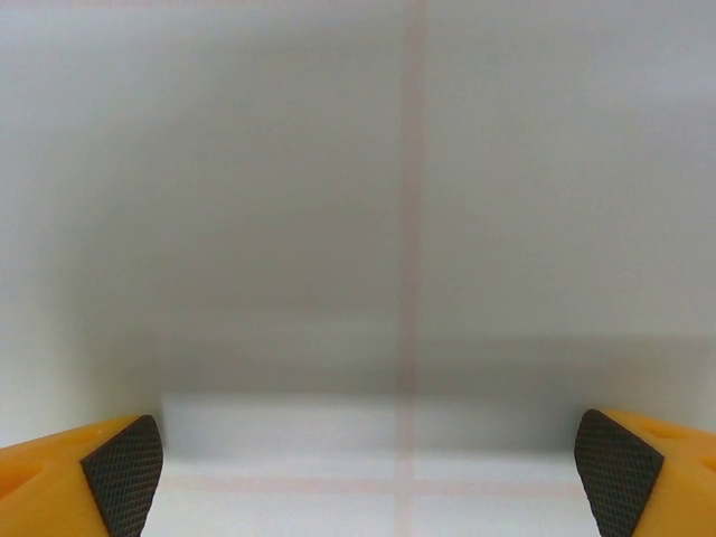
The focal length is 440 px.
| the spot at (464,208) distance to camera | 0.083 m. |
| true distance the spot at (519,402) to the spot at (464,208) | 0.043 m. |
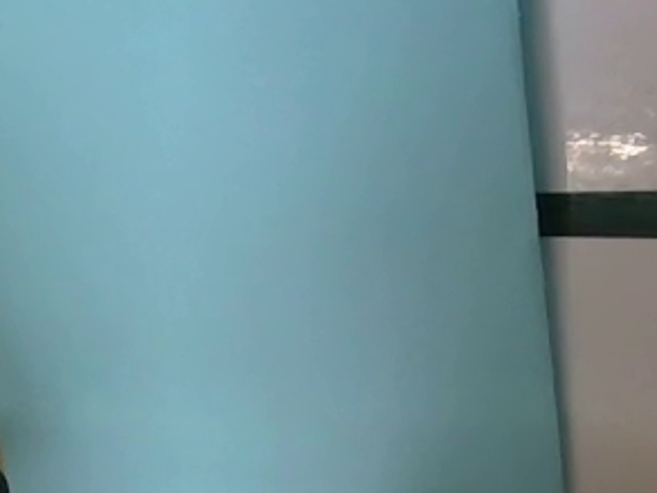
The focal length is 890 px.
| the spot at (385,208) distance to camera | 0.096 m. |
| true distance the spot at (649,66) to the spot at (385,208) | 0.033 m. |
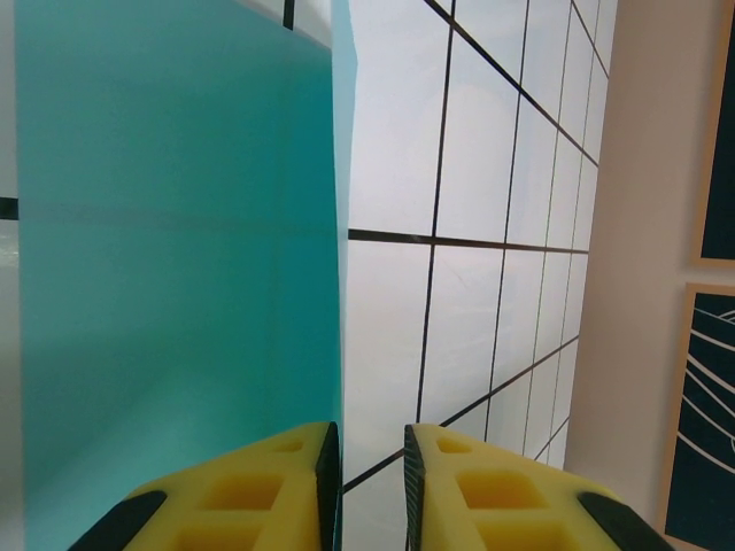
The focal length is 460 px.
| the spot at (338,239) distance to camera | 0.159 m. |
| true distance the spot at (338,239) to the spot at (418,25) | 0.099 m. |
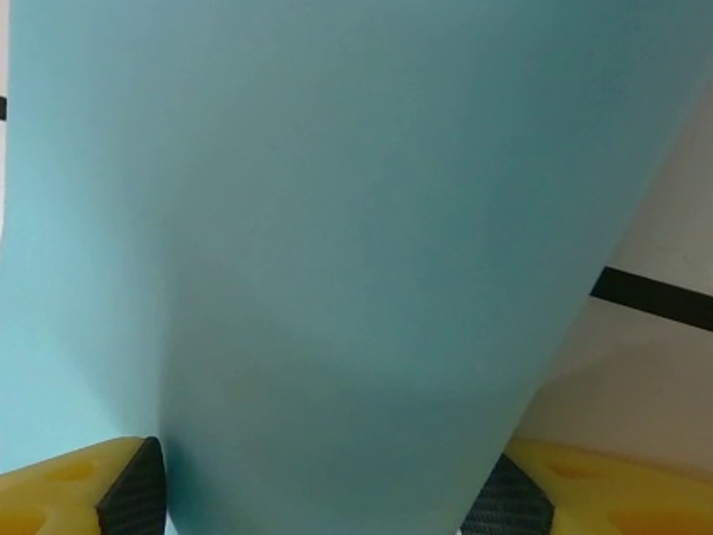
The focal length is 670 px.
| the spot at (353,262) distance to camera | 0.075 m. |
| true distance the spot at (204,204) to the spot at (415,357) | 0.033 m. |
